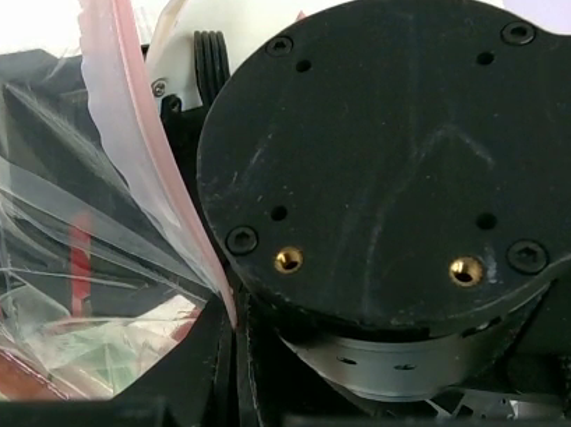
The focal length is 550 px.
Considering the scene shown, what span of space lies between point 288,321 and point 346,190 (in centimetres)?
2.6

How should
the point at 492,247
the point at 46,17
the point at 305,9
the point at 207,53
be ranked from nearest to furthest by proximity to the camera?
the point at 492,247 → the point at 207,53 → the point at 46,17 → the point at 305,9

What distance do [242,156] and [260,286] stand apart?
0.087ft

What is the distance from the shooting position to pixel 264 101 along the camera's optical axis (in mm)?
111

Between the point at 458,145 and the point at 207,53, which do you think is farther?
the point at 207,53

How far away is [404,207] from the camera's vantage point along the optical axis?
0.097 m

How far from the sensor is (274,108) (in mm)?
110

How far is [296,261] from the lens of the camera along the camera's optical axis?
0.097 metres

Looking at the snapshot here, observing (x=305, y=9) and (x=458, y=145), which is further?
(x=305, y=9)

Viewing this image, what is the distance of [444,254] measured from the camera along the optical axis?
0.303 feet

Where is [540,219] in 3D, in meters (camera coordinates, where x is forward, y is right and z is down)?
(0.092, 0.041, 0.001)

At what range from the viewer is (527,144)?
97 millimetres

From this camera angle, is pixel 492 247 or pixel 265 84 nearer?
pixel 492 247

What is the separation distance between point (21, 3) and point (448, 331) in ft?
1.243

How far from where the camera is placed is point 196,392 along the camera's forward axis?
3.13 inches

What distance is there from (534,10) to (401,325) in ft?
2.255

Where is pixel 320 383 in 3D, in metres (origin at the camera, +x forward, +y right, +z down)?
(0.084, 0.005, 0.026)

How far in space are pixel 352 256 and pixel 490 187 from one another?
2.6 cm

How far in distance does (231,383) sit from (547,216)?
0.059 m

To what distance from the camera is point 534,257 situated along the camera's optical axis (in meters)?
0.090

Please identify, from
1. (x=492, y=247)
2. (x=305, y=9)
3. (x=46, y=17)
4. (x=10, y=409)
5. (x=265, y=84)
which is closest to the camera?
(x=10, y=409)

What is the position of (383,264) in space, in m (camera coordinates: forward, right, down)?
(0.093, 0.016, 0.009)

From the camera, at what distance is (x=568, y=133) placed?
97 millimetres
